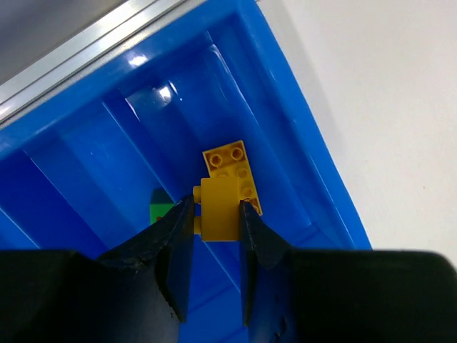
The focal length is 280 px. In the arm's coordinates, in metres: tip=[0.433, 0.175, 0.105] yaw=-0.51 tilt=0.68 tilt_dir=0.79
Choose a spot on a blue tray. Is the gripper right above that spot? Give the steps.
Blue tray: at (208, 83)
Going straight down, the gripper lands at: (217, 205)
Error right in the image ≈ 0.008 m (measured in the arm's xy plane; from this camera angle, the point appears left of the landing spot)
Error up in the image ≈ 0.068 m
Image right, in the arm's axes = (cos(yaw), sin(yaw)) = (cos(-0.51), sin(-0.51)) = (0.873, -0.488)
Image up, in the arm's axes = (-sin(yaw), cos(yaw)) = (0.488, 0.873)
Move = error right * image right + error up * image up = 0.008 * (0.873, -0.488) + 0.068 * (0.488, 0.873) = (0.040, 0.055) m
New position = tip + move = (0.433, 0.175) + (0.040, 0.055) = (0.473, 0.230) m
Distance to move = sqrt(0.040^2 + 0.055^2) = 0.068 m
Lined up (within 0.02 m)? 0.068 >= 0.02, so no
